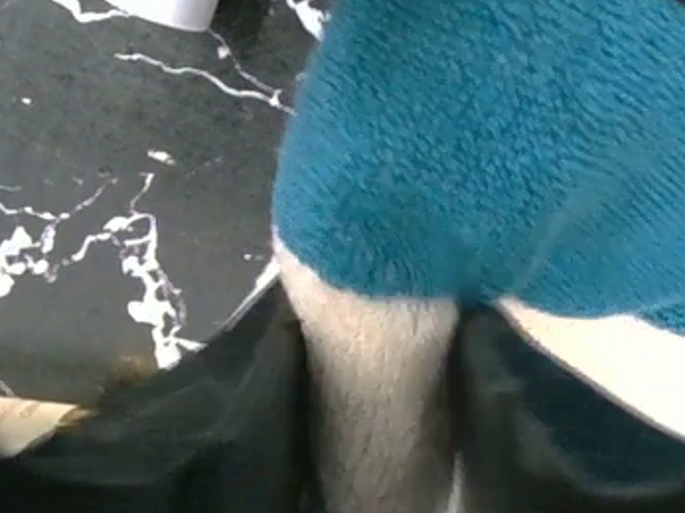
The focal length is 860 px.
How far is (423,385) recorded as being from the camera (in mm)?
119

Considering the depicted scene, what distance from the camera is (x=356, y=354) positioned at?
0.382ft

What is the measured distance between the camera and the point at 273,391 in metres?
0.097

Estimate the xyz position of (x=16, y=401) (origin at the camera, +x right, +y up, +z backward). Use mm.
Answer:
(-102, -45, -278)

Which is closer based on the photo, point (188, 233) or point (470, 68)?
point (470, 68)

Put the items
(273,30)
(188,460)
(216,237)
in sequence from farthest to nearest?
(216,237) > (273,30) > (188,460)

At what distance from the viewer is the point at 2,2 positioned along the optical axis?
0.818ft

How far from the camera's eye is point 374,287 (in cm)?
11.5

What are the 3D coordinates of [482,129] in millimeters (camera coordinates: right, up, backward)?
(19, 17, -111)

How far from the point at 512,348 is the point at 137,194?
17.8cm

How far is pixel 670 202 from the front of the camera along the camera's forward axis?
5.21 inches

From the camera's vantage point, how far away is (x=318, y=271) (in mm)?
116

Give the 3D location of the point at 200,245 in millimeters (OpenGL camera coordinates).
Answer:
(-42, 4, -262)

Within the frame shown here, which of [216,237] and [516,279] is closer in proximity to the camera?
[516,279]

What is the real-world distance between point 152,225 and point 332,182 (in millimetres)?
160

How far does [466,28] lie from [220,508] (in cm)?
6.7

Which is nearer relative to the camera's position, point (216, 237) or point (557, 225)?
point (557, 225)

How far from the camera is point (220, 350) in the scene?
107 mm

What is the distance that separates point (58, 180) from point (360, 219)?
0.177m

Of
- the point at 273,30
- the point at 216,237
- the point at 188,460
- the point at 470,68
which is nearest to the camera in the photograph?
the point at 188,460

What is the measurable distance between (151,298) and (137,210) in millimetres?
29

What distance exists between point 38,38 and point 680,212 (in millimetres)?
193

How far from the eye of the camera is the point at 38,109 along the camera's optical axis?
0.258m
